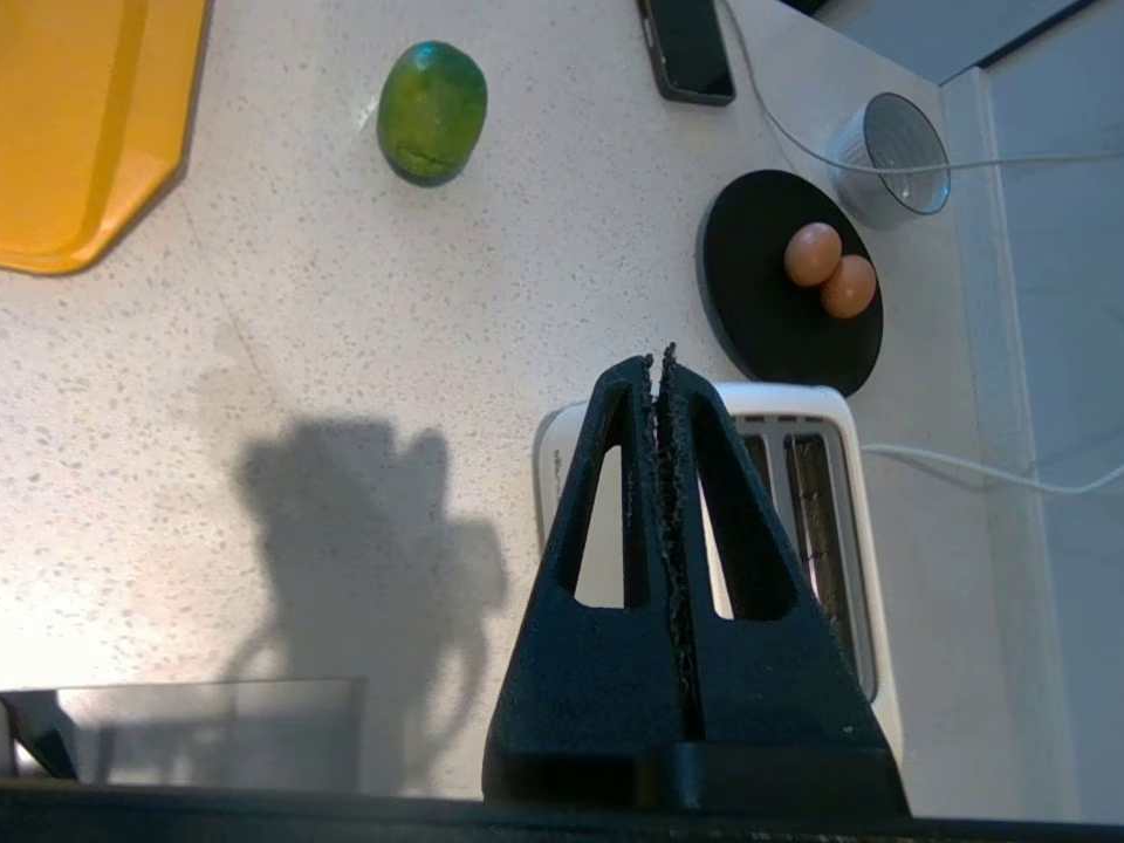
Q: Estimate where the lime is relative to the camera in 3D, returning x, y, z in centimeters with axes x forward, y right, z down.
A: 42.6, -8.2, -18.1
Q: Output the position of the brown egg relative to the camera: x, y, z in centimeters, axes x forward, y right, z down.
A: 58.0, 18.1, -12.9
